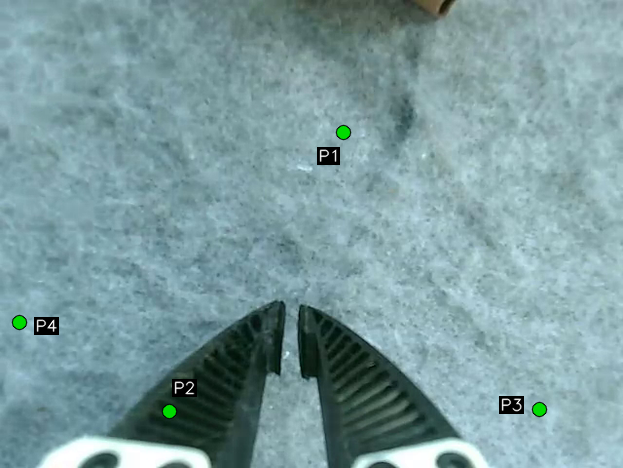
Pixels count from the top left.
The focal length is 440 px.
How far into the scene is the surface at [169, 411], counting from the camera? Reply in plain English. Along the camera's viewing axis, the surface at [169, 411] is 84 mm out.
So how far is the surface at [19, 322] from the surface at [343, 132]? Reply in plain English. The surface at [19, 322] and the surface at [343, 132] sit about 108 mm from each other.
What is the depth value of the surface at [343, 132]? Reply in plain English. Looking through the camera, the surface at [343, 132] is about 140 mm away.
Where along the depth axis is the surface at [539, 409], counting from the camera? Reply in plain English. The depth of the surface at [539, 409] is 141 mm.
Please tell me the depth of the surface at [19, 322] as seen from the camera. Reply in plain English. Measured from the camera, the surface at [19, 322] is 121 mm away.
